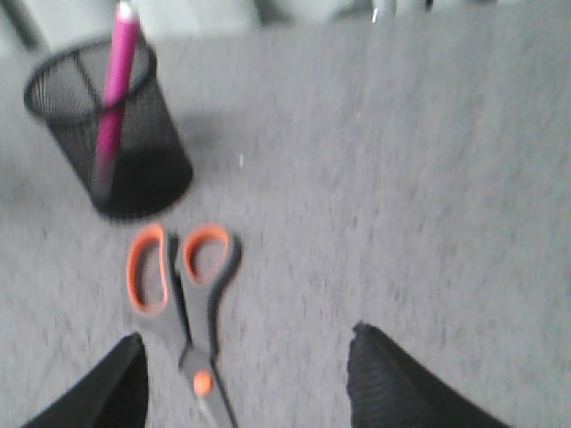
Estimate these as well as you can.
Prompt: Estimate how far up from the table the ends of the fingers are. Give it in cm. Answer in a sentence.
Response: The tool tip's height over the table is 14.4 centimeters.

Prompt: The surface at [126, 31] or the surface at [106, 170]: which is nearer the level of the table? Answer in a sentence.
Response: The one that's lower is the surface at [106, 170].

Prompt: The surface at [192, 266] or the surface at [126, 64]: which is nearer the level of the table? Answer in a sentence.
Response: Of the surface at [192, 266] and the surface at [126, 64], the surface at [192, 266] is lower.

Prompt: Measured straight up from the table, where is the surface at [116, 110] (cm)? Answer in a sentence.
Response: The surface at [116, 110] is 8.8 centimeters above the table.

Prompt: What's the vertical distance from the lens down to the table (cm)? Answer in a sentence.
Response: The camera is 25.1 centimeters above the table.

